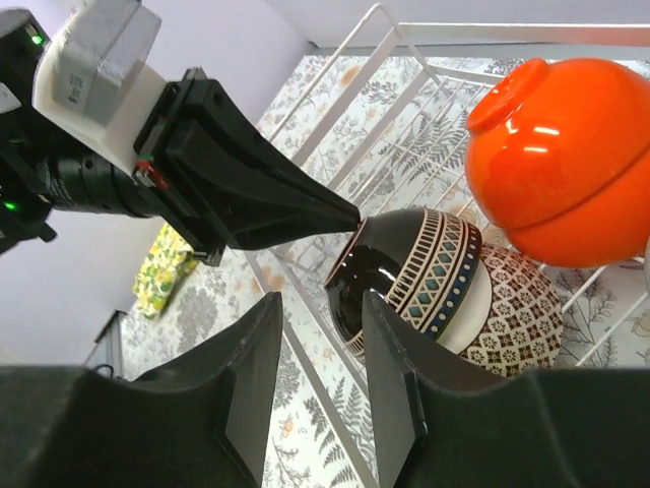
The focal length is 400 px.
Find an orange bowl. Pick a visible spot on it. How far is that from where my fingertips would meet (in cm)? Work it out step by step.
Where the fingertips would meet: at (321, 299), depth ≈ 14.9 cm
Orange bowl: at (559, 162), depth ≈ 20.3 cm
Ahead = object depth - fingertip depth = 20.3 - 14.9 = 5.4 cm
Right of the fingertips ≈ 12.1 cm
Down from the fingertips ≈ -6.3 cm
Straight-line distance = √(ahead² + right² + down²) = √(5.4² + 12.1² + (-6.3)²) = 14.7 cm
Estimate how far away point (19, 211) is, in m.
0.251
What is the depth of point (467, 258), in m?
0.207
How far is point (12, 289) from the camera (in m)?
0.802
